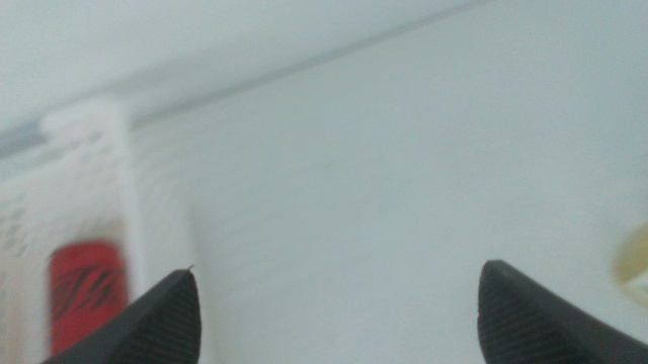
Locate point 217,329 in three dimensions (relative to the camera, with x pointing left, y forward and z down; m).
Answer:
(0.087, 0.376, 0.121)

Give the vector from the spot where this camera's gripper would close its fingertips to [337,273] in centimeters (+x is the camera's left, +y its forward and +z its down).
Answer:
(-0.7, 26.3, 4.6)

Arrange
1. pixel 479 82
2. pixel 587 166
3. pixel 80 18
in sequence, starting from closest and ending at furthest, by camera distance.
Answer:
1. pixel 80 18
2. pixel 587 166
3. pixel 479 82

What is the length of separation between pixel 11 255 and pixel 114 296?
4.13 inches

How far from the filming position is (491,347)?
11.1 centimetres

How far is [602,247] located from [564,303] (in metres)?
0.317

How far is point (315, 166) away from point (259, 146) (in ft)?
0.201

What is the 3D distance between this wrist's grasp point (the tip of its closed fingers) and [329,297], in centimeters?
26.3

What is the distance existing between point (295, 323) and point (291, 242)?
69mm

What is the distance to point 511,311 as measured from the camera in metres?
0.099

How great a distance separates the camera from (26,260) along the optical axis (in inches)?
15.58

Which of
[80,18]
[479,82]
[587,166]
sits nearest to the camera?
[80,18]

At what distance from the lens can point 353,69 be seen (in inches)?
18.60

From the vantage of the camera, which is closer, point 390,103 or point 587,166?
point 587,166

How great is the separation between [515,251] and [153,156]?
34.7 centimetres

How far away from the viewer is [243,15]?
15.69 inches

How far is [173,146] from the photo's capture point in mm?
463

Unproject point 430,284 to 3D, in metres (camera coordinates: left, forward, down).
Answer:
(-0.085, 0.367, 0.082)

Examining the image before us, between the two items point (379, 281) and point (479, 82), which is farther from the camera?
point (479, 82)

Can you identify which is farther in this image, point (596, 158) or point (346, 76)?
point (346, 76)

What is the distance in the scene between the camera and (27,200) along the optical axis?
0.395 m

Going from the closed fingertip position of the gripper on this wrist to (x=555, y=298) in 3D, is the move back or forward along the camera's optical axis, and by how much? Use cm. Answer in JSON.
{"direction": "back", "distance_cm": 2.6}

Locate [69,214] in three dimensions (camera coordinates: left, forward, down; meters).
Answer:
(0.221, 0.401, 0.029)

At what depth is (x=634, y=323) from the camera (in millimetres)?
332

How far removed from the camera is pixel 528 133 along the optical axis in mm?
410

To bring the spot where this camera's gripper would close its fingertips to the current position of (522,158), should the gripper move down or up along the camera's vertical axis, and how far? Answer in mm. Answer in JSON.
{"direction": "up", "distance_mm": 52}

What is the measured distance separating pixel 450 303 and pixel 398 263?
0.050m
